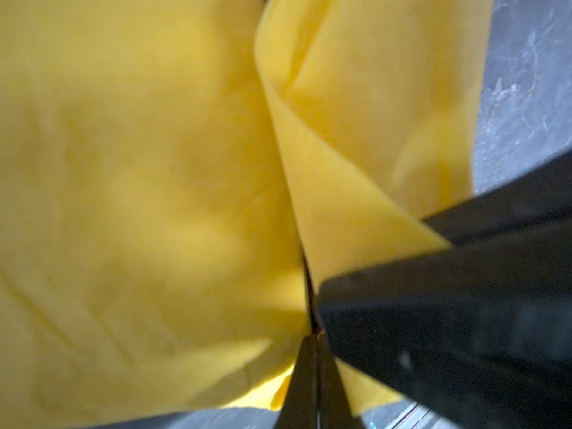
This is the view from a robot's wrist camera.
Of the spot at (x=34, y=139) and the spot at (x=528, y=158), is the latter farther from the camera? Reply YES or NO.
YES

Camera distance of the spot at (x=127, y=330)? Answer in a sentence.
Measured from the camera, the spot at (x=127, y=330) is 67 millimeters away.

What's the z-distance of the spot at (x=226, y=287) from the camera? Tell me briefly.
The camera depth at the spot at (x=226, y=287) is 73 millimeters.

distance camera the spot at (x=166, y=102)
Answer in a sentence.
The z-distance from the camera to the spot at (x=166, y=102) is 55 millimeters.

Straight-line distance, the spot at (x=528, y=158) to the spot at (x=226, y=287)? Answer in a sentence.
In the real scene, the spot at (x=528, y=158) and the spot at (x=226, y=287) are separated by 178 millimeters, point to point.

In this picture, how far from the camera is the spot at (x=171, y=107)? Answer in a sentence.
The camera sees the spot at (x=171, y=107) at a depth of 56 millimeters.

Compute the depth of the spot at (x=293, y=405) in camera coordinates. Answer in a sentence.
The distance from the camera to the spot at (x=293, y=405) is 63 millimeters.

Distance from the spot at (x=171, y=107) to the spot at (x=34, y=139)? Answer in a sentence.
Between the spot at (x=34, y=139) and the spot at (x=171, y=107), the distance is 23 millimeters.

